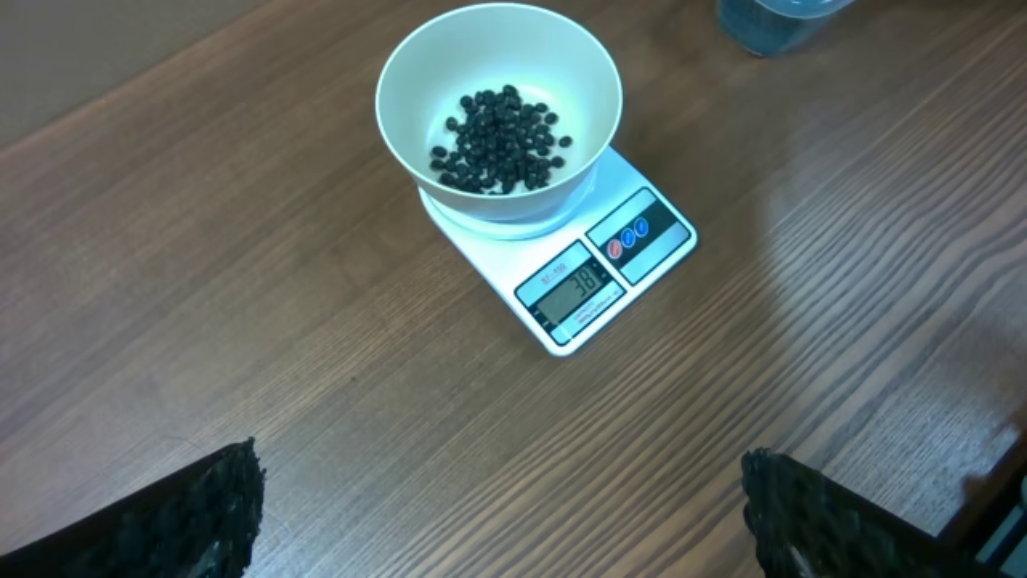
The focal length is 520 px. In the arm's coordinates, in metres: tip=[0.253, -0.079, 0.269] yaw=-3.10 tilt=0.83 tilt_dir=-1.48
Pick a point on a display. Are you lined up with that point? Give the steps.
Display: pixel (583, 283)
Going straight down, the gripper lands at: (531, 486)
Offset right in the image ≈ 0.040 m
Offset up in the image ≈ 0.143 m
Image right, in the arm's axes = (cos(yaw), sin(yaw)) = (cos(-3.10), sin(-3.10)) = (-0.999, -0.042)
Image up, in the arm's axes = (-sin(yaw), cos(yaw)) = (0.042, -0.999)
Move = offset right · image right + offset up · image up = 0.040 · (-0.999, -0.042) + 0.143 · (0.042, -0.999) = (-0.034, -0.145) m
Target = tip + move = (0.253, -0.079) + (-0.034, -0.145) = (0.219, -0.224) m
Distance to move = √((-0.034)² + (-0.145)²) = 0.149 m
Lined up (within 0.02 m)? 0.149 ≥ 0.02, so no
